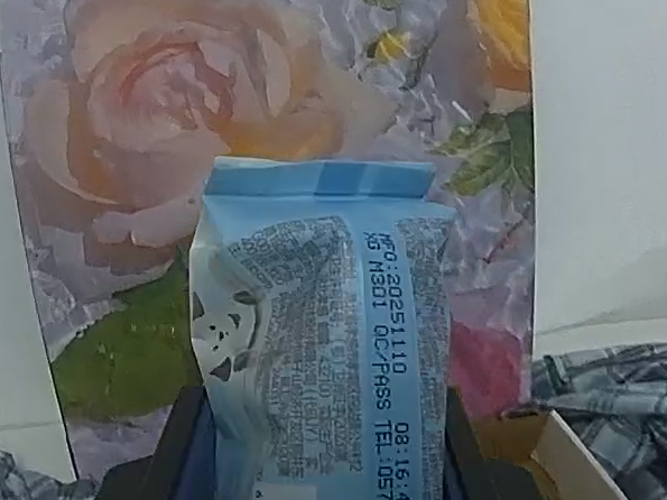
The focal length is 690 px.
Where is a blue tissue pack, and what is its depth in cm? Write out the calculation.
Position in the image: (315, 267)
Edge pixels: (210, 408), (445, 411)
Span in the image = sqrt((445 - 210)^2 + (411 - 408)^2) = 235 px
Actual span: about 3.4 cm
Depth = focal length * actual span / span in the image = 690 * 3.4 / 235 = 10.0 cm
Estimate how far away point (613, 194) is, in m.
0.492
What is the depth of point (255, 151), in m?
0.365
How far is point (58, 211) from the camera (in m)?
0.352
